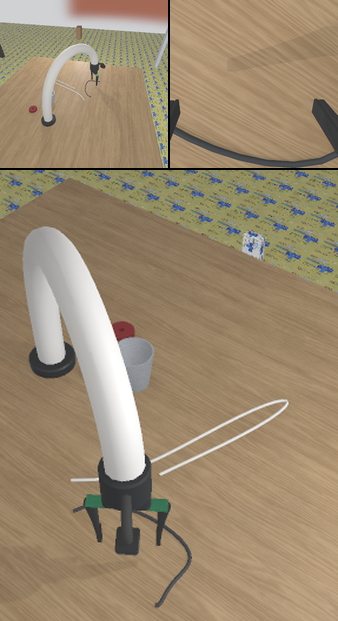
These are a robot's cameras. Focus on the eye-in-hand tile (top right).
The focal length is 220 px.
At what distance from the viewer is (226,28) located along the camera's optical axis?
16.2 centimetres

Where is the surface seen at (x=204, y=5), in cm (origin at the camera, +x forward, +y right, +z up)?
(15.4, -3.4, 5.5)

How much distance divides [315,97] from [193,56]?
10.7cm

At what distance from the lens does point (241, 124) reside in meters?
0.20

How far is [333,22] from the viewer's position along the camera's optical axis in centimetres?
16.9

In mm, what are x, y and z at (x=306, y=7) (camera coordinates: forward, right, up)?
(162, 38, 55)

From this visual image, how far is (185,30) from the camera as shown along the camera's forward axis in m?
0.16

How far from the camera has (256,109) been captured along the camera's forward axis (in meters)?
0.19

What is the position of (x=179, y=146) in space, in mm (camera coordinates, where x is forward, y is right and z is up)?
(198, -67, -57)

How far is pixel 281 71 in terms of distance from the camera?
0.591ft

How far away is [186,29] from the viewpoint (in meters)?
0.16

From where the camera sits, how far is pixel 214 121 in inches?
7.55

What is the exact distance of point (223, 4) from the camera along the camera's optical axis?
155 millimetres
